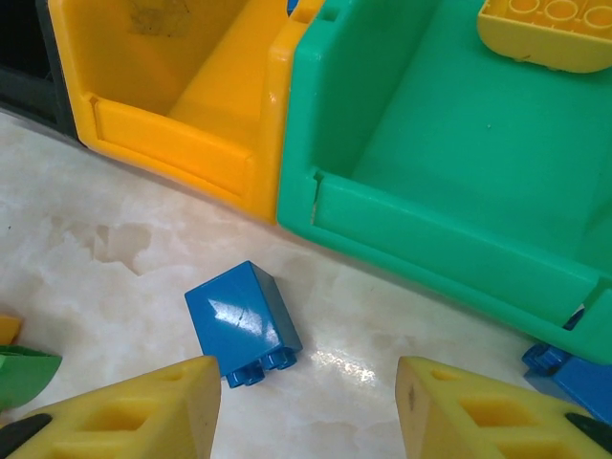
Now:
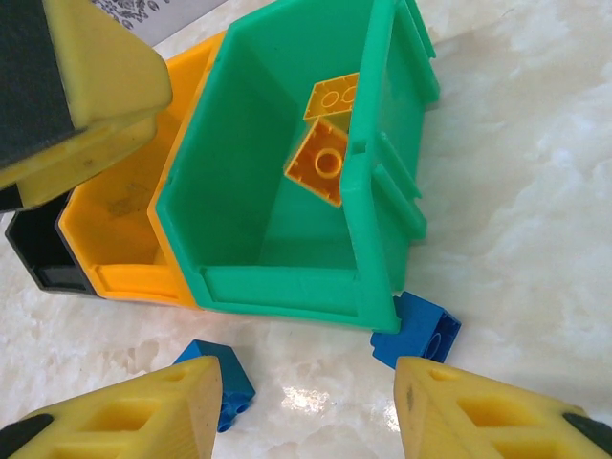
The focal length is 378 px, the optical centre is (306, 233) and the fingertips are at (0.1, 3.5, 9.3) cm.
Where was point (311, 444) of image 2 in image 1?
[377, 434]
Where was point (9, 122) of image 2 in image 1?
out of view
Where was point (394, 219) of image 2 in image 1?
out of view
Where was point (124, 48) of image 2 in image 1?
out of view
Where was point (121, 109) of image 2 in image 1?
out of view
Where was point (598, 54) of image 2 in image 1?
out of view
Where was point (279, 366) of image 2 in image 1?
[346, 325]
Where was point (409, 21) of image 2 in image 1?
out of view
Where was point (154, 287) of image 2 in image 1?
[199, 165]
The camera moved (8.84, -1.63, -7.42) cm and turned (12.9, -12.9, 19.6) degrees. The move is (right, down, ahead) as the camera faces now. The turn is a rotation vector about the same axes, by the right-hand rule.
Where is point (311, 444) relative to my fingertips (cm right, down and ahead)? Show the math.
In image 1: (377, 434)
Lens distortion: small
Without the rotation = (377, 434) rotated by (-12.9, 12.9, -19.6) degrees = (591, 524)
Parallax in x = 591 - 311 = 280 px
Pixels from centre = 591 - 306 = 285 px
Depth = (focal length * move right - pixels from centre * move ahead) / parallax = (378 * 8.84 - 285 * (-7.42)) / 280 = (3341.52 - (-2114.7)) / 280 = 5456.22 / 280 = 19.5 cm
Right of the camera = (x - centre x) * depth / focal length = (311 - 306) * 19.5 / 378 = 0.3 cm
Down from the camera = (y - centre y) * depth / focal length = (444 - 233) * 19.5 / 378 = 10.9 cm
Offset = (right, down, depth) - fingertips = (0.3, 10.9, 19.5) - (0.1, 3.5, 9.3) = (0.2, 7.4, 10.2) cm
Would the fingertips close on that exact spot? no
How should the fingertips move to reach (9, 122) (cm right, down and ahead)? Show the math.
In image 1: out of view, so can't triangulate
Depth: about 7.9 cm
Right of the camera = (x - centre x) * depth / focal length = (9 - 306) * 7.9 / 378 = -6.2 cm
Down from the camera = (y - centre y) * depth / focal length = (122 - 233) * 7.9 / 378 = -2.3 cm
Offset = (right, down, depth) - fingertips = (-6.2, -2.3, 7.9) - (0.1, 3.5, 9.3) = (-6.3, -5.8, -1.4) cm
Would the fingertips close on that exact spot? no
